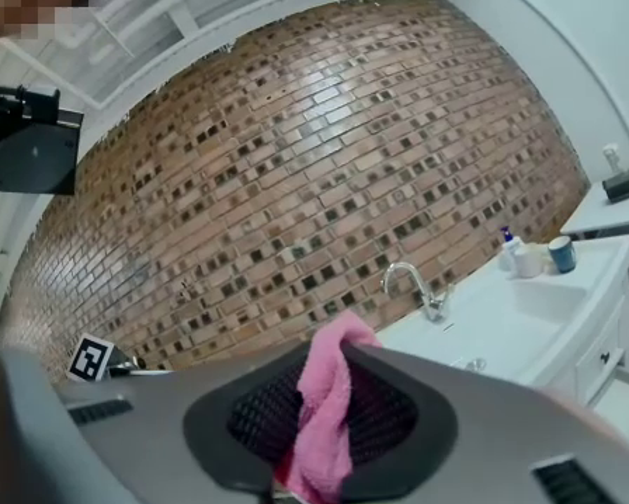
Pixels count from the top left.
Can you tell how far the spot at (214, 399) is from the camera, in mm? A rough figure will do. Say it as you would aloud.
Fifty-six millimetres.

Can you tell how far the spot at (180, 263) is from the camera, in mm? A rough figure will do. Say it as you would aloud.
Eight hundred forty-three millimetres.

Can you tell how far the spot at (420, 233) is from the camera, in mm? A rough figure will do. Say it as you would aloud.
Seven hundred fifty-two millimetres.

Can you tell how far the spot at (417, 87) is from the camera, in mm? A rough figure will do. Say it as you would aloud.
Seven hundred forty-seven millimetres.

